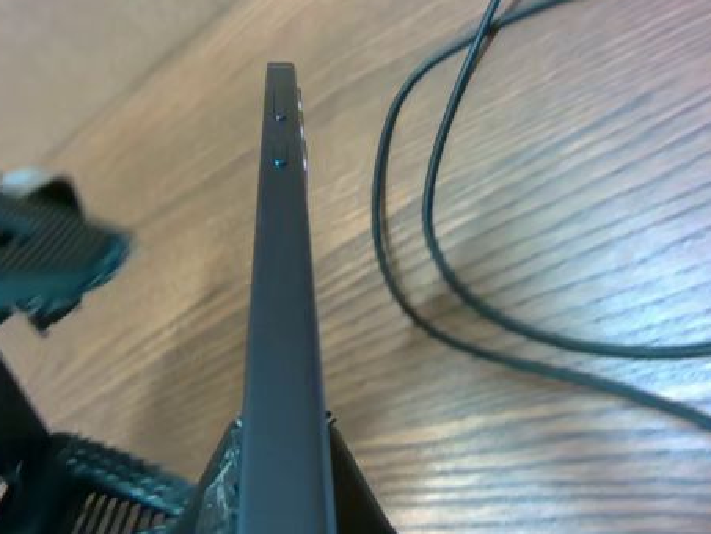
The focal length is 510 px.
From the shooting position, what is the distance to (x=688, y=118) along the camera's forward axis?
0.236 metres

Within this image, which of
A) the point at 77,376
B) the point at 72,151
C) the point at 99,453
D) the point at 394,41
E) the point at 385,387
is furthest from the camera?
the point at 72,151

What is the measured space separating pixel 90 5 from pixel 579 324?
445 mm

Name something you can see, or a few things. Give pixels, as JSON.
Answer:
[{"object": "phone", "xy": [281, 299]}]

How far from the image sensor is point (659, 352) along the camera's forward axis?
21.5cm

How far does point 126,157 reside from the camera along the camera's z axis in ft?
1.510

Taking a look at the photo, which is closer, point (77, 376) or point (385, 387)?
point (385, 387)

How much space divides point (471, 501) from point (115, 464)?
0.510 ft

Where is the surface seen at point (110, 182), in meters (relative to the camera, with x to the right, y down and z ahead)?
(-0.234, -0.081, 0.463)

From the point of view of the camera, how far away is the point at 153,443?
0.342 meters

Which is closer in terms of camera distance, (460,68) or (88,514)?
(88,514)

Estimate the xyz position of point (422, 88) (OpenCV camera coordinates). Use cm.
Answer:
(3.9, -10.7, 31.0)

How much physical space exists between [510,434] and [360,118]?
204 millimetres

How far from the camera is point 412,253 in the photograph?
0.284 metres

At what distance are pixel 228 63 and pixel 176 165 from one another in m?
0.096

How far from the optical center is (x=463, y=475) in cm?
24.0

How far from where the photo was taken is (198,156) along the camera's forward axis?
0.403 meters

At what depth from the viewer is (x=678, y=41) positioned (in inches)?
9.70
